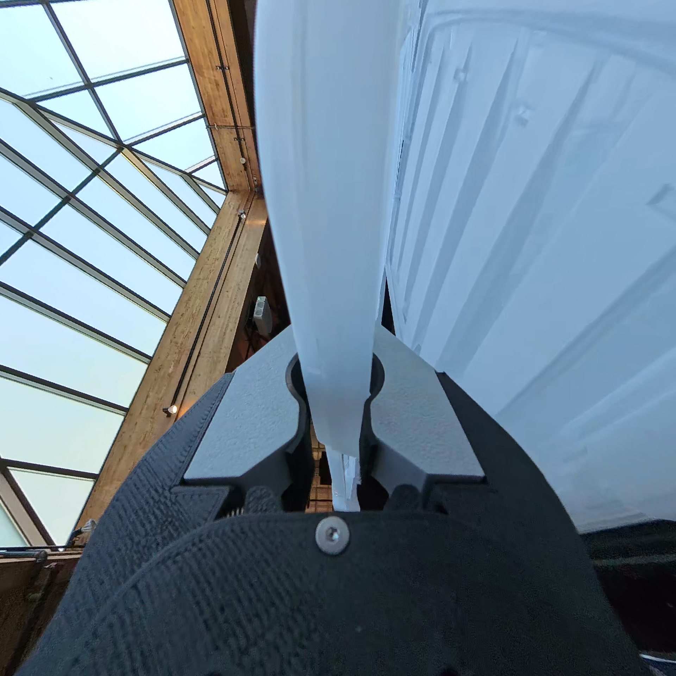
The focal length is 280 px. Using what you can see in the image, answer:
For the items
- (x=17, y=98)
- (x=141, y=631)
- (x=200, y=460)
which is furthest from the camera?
(x=17, y=98)

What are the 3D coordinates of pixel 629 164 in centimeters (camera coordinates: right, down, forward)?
(11.6, -6.9, 11.3)

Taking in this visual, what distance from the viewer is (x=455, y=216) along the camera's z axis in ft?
0.886

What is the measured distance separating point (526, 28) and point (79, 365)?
4929mm

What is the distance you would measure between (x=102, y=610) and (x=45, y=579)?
297.4 cm

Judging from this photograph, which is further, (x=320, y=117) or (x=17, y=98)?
(x=17, y=98)

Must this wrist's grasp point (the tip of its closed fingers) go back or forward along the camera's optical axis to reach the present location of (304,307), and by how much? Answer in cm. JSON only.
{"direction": "back", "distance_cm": 8.2}

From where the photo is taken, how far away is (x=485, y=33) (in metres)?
0.223

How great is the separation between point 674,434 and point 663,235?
69mm

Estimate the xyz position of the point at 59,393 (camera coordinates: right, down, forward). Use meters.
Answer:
(-3.315, 0.656, 3.378)

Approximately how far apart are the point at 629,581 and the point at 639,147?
0.211 meters

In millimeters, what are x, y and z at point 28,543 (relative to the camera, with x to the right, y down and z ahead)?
(-3113, 2064, 2855)

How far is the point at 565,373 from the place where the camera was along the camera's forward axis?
0.457 ft

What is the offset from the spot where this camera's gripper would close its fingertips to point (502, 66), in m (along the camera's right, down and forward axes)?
(0.118, -0.178, 0.047)

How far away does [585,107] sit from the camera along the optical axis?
13.3cm

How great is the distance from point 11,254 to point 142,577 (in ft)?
16.940

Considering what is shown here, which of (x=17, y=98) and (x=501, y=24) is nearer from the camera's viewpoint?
(x=501, y=24)

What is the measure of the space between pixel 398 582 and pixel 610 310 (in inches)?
5.39

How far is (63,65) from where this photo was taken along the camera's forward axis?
405.5 centimetres

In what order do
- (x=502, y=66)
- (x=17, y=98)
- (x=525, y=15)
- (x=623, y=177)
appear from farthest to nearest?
(x=17, y=98), (x=502, y=66), (x=525, y=15), (x=623, y=177)

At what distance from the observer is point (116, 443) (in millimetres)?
3639

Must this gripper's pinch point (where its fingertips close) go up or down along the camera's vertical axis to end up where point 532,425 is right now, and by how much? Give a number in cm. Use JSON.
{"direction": "down", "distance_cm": 6.3}

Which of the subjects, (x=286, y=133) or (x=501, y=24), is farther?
(x=501, y=24)

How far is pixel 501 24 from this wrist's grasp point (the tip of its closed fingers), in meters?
0.245

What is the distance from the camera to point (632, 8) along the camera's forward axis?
11.2 cm

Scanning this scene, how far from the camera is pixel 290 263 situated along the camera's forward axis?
0.064 meters

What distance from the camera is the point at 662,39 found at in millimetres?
103
